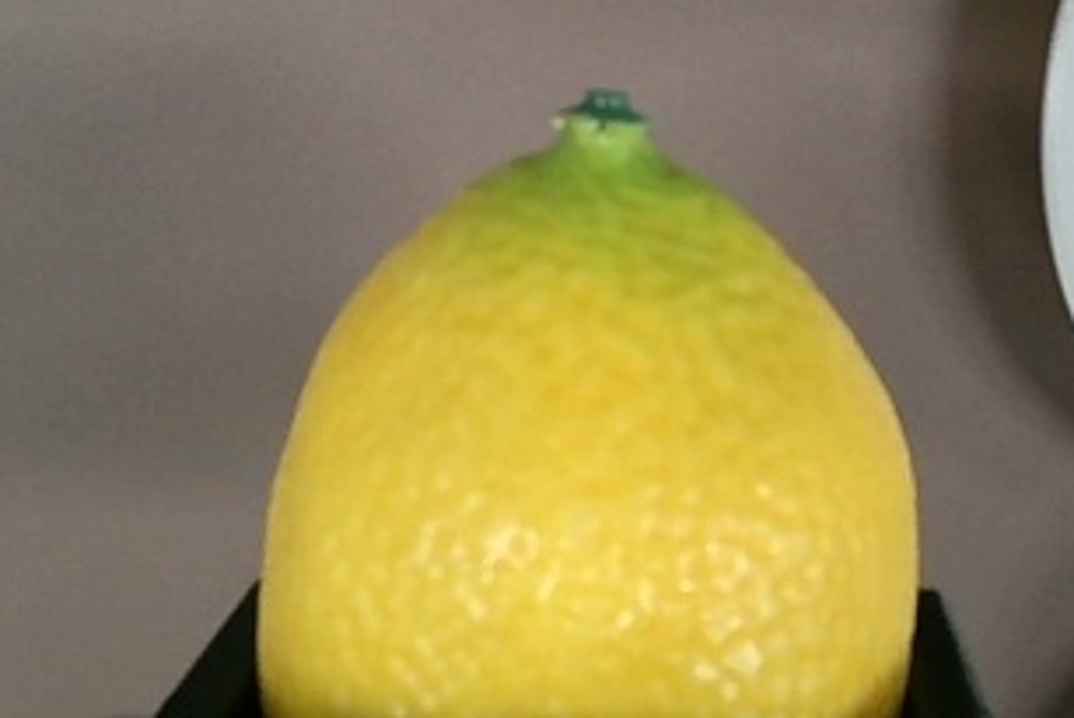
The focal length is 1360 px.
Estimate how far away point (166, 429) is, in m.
0.270
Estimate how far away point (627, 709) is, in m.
0.108
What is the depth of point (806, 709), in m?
0.114
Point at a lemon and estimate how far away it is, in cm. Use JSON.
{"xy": [589, 576], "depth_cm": 10.8}
